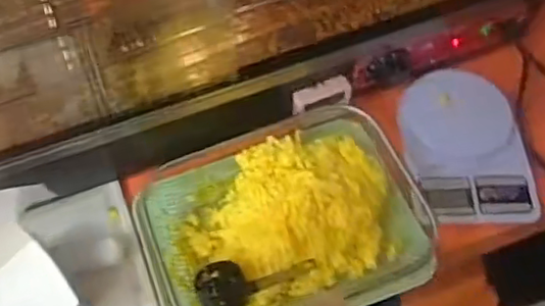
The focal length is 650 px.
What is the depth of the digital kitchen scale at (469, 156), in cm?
77.6
